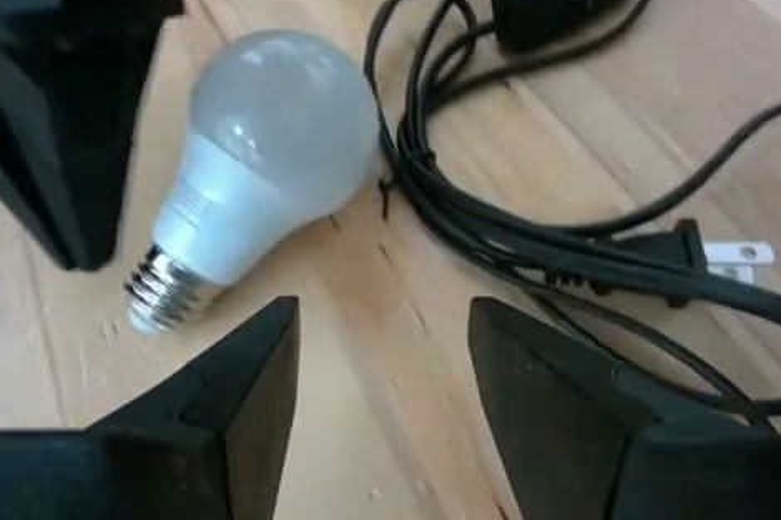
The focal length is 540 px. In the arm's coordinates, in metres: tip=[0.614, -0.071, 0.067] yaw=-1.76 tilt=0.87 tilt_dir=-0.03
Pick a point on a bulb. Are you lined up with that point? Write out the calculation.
Bulb: at (268, 140)
Spot straight below the gripper: (406, 380)
Offset right in the picture ~ -0.029 m
Offset up in the picture ~ 0.048 m
Picture right, in the arm's axes = (cos(yaw), sin(yaw)) = (cos(-1.76), sin(-1.76)) = (-0.188, -0.982)
Picture up, in the arm's axes = (-sin(yaw), cos(yaw)) = (0.982, -0.188)
Move = offset right * picture right + offset up * picture up = -0.029 * (-0.188, -0.982) + 0.048 * (0.982, -0.188) = (0.053, 0.019) m
New position = tip + move = (0.614, -0.071) + (0.053, 0.019) = (0.667, -0.052) m
Distance to move = sqrt(0.053**2 + 0.019**2) = 0.056 m
Lined up (within 0.02 m)? 0.056 >= 0.02, so no
